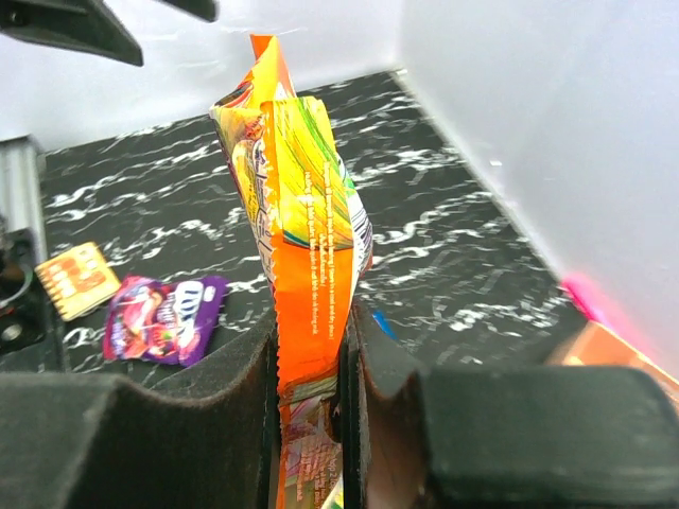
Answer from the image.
(1) how far is the point at <497, 264> from the point at <599, 156> in real life
(A) 20.8 cm (B) 33.2 cm (C) 13.0 cm (D) 8.2 cm
Solution: (A)
(2) Is the distance from the camera to the point at <599, 156> smaller than the distance from the camera to the point at <127, 17>?
(A) Yes (B) No
Solution: (A)
(3) Find which of the point at <516, 242> and the point at <106, 281> lies farther from the camera.
(A) the point at <516, 242> (B) the point at <106, 281>
Solution: (A)
